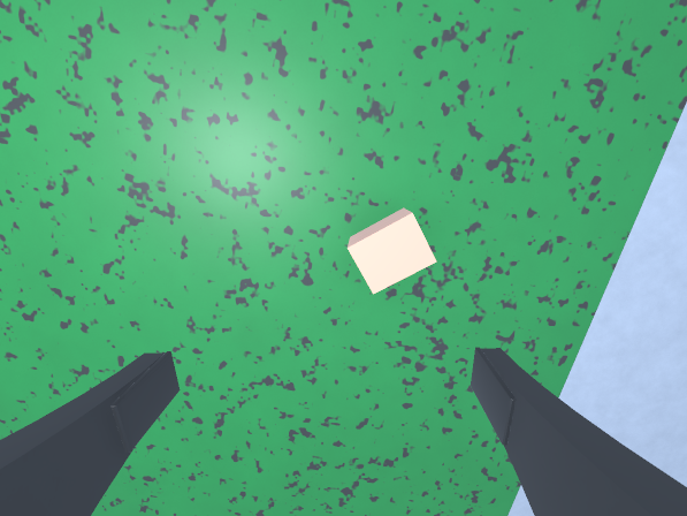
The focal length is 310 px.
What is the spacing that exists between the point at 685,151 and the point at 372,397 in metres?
1.139

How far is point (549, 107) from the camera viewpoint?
0.180m

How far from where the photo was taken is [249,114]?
0.193 m

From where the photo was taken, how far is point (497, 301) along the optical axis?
208 mm

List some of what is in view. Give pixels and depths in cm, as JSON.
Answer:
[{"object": "block", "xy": [390, 250], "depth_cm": 16.7}]

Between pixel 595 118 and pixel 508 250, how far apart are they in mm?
90

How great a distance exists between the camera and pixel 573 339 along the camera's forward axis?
0.691 ft

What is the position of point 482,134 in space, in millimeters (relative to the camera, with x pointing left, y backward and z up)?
(-85, -186, 74)

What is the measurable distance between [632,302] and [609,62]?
1066 millimetres

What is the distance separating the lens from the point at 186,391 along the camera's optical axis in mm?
240

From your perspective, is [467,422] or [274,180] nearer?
[274,180]

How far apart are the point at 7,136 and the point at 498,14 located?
299 mm

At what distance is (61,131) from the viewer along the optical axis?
0.664ft

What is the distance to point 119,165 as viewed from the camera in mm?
205

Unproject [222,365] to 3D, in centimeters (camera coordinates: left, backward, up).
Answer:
(9.0, -23.3, -8.1)

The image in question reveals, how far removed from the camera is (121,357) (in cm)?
23.6
